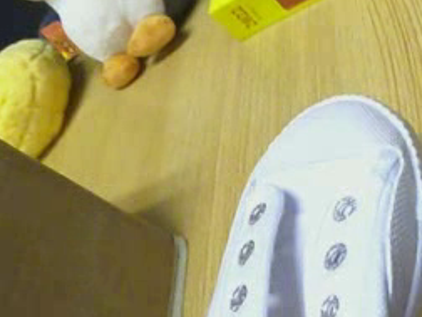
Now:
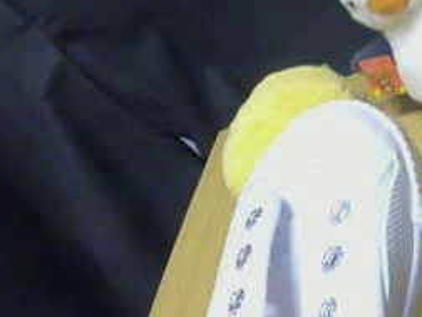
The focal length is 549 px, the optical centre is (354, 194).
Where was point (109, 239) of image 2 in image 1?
out of view
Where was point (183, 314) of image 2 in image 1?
out of view
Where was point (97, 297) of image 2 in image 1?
out of view
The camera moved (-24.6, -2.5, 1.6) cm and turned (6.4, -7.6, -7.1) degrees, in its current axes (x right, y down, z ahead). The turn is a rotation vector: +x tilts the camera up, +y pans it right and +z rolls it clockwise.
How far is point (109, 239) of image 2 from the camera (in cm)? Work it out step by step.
Same point in image 1: out of view, so can't triangulate
Depth by eye ≈ 90.1 cm
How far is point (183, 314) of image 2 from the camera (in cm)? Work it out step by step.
Same point in image 1: out of view, so can't triangulate
Depth by eye ≈ 55.2 cm
